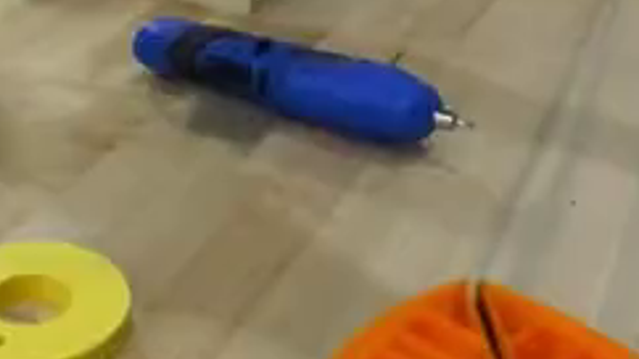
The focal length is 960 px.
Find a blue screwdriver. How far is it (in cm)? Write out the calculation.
Location: (357, 96)
Edge pixels: (134, 50), (467, 121)
Size in pixels = sqrt((467 - 134)^2 + (121 - 50)^2) = 340 px
True size: about 22.0 cm
Depth = focal length * true size / size in pixels = 960 * 22.0 / 340 = 62.1 cm
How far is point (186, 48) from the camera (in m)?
0.618
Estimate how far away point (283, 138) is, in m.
0.589
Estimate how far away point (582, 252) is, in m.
0.504
